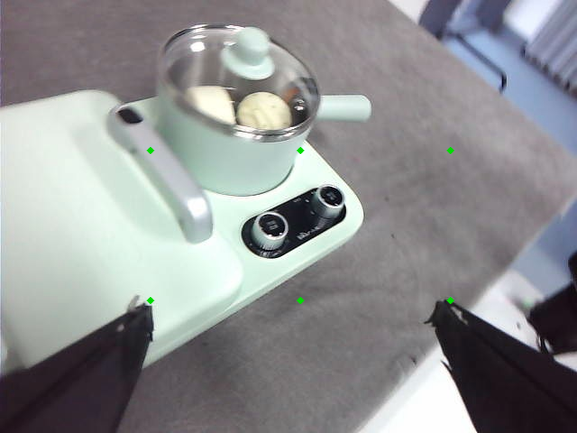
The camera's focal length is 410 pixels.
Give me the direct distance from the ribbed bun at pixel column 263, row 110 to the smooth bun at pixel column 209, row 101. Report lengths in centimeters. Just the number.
5.1

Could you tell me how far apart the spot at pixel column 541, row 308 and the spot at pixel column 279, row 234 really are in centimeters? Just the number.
36.9

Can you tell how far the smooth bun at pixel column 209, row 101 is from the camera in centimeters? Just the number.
38.3

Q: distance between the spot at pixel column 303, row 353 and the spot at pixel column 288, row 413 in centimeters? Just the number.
5.7

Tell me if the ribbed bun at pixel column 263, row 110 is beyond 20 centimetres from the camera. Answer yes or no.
yes

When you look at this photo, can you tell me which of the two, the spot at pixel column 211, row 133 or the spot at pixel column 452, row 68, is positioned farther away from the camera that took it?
spot at pixel column 452, row 68

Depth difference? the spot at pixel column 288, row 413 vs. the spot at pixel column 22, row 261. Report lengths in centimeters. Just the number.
7.8

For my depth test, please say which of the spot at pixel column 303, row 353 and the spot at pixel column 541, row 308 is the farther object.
spot at pixel column 541, row 308

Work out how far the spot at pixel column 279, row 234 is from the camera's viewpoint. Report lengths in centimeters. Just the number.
38.6

